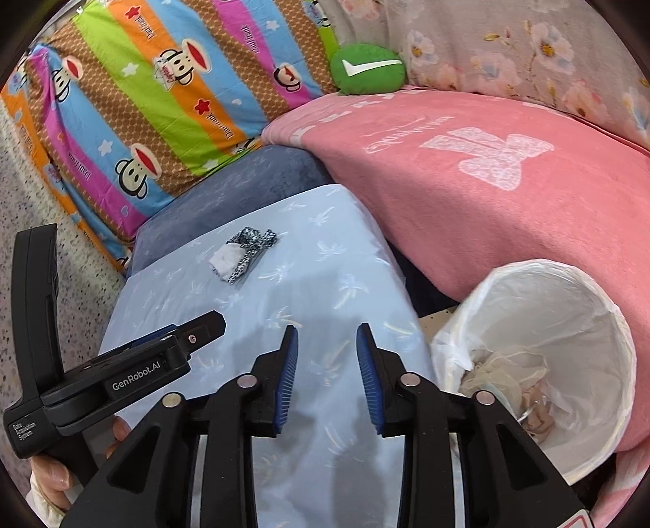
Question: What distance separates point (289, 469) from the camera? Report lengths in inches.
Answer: 7.1 inches

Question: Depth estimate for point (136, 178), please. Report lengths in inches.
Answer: 28.6 inches

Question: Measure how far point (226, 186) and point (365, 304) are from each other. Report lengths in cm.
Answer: 70.8 centimetres

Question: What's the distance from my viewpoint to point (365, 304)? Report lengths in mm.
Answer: 285 millimetres

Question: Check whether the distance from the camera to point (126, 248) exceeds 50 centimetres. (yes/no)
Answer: yes

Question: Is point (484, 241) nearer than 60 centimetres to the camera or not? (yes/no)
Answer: yes

